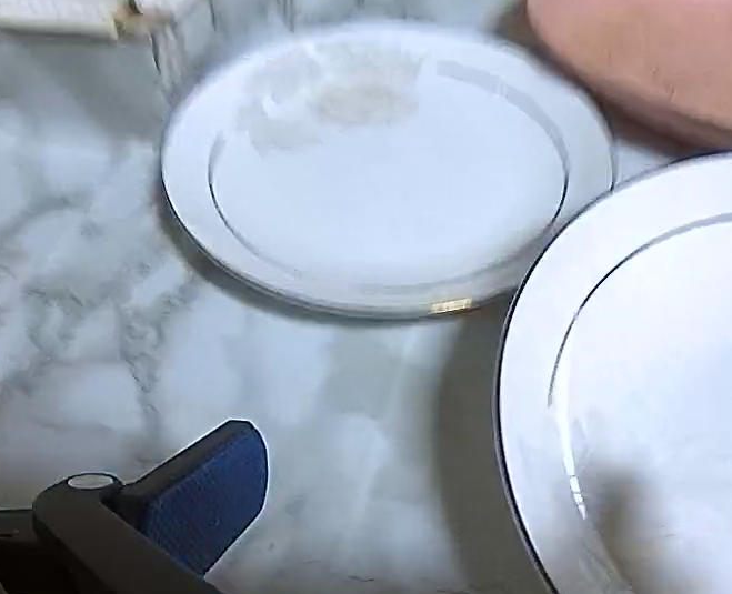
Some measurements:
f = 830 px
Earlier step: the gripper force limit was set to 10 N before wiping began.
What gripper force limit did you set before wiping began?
10 N
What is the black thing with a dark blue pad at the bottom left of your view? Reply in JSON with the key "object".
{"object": "gripper finger"}
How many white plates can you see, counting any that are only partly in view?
Two plates
how far away is pixel (548, 62) from the camera in this shot
(in millimetres) Roughly is fine.
about 357 mm
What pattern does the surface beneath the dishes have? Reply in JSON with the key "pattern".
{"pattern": "marbled"}
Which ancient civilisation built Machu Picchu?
The Inca
